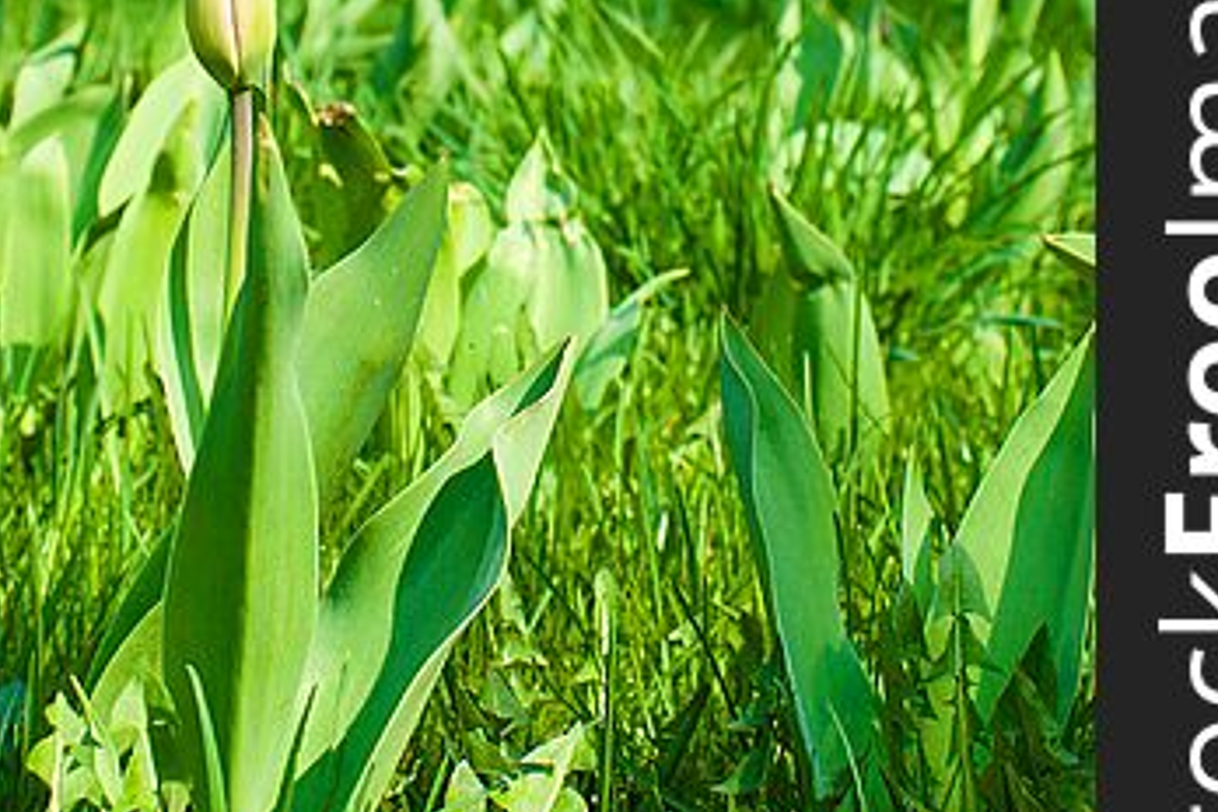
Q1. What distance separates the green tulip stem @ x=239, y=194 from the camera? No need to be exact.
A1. 1.04 meters.

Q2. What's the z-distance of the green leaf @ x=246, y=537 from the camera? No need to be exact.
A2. 1.03 meters.

